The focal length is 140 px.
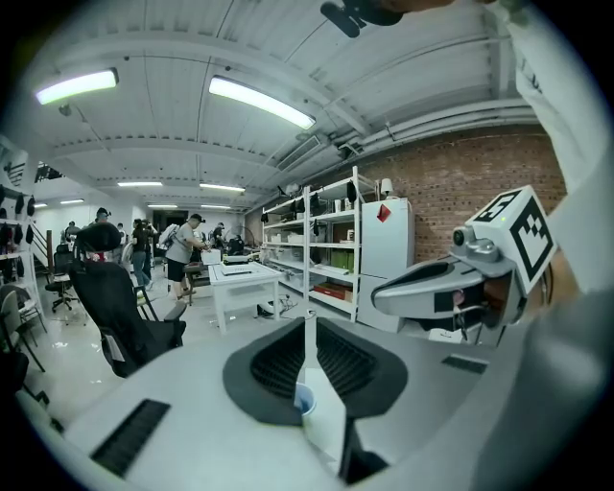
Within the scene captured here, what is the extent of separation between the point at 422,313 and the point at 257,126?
2785 mm

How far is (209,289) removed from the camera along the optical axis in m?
2.841

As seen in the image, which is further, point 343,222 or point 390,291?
point 343,222

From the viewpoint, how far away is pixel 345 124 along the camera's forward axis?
1.810m

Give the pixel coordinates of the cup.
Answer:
(303, 400)

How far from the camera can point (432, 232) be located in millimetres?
1501

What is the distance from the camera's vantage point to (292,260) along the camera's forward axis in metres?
3.067

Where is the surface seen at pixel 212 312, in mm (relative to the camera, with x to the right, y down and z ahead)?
(-1487, 1038, 1912)

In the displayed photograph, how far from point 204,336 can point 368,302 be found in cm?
202.0

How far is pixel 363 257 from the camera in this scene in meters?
1.667

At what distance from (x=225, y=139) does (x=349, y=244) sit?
2799 millimetres

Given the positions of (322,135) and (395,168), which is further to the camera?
(322,135)

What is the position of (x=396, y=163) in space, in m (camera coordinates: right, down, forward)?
(1.330, -1.235, 1.774)

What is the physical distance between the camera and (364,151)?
1950 mm

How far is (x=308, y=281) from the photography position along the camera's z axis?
246.3 cm

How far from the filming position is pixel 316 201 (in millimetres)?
2158

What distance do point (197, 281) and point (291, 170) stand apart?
2.961 m

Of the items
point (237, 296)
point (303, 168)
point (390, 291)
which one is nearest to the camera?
point (390, 291)
